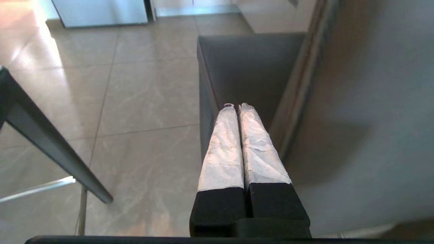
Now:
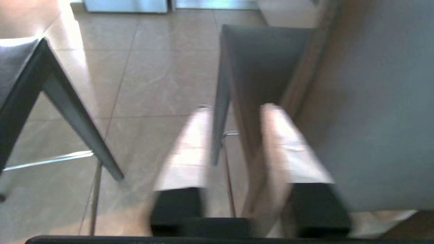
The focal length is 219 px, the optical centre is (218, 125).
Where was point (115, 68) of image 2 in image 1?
[97, 84]
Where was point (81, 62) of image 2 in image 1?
[61, 80]
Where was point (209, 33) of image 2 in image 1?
[191, 40]
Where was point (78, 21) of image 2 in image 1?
[55, 39]
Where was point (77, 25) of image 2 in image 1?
[54, 42]
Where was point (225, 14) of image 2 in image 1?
[207, 20]
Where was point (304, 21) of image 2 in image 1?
[285, 22]
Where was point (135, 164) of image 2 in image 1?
[124, 184]
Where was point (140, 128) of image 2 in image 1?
[127, 145]
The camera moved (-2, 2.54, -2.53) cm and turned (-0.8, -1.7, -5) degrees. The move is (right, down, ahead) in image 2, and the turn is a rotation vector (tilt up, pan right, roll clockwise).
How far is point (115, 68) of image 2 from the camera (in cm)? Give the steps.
In image 1: (97, 84)
Lens distortion: small
With the camera's turn undone = (97, 84) rotated by (0.8, 1.7, 5) degrees = (109, 71)
Shift in x = 109 − 115 = -6 px, too small to triangulate
Estimated depth ≈ 123.6 cm
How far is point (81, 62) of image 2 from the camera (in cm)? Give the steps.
In image 1: (61, 80)
Lens distortion: small
With the camera's turn undone = (61, 80) rotated by (0.8, 1.7, 5) degrees = (75, 65)
Shift in x = 75 − 81 = -6 px, too small to triangulate
Estimated depth ≈ 123.9 cm
